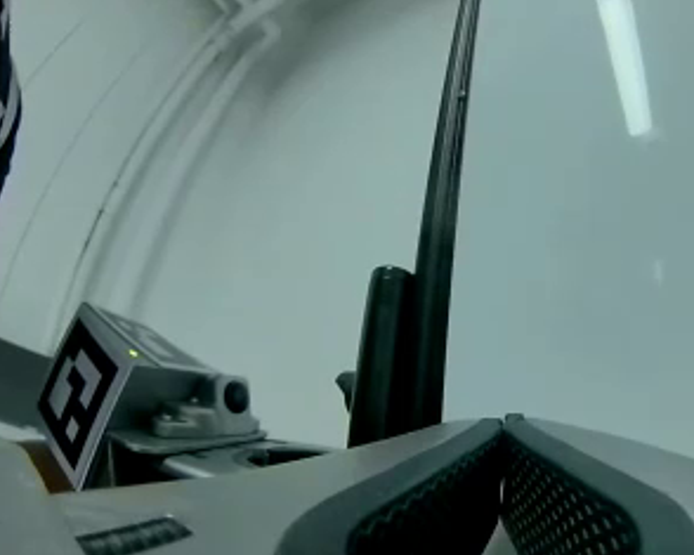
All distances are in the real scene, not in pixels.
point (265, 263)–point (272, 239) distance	0.08 m.
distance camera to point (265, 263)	1.19 m.
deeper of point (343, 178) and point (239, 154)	Point (239, 154).
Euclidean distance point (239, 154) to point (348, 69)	0.66 m.
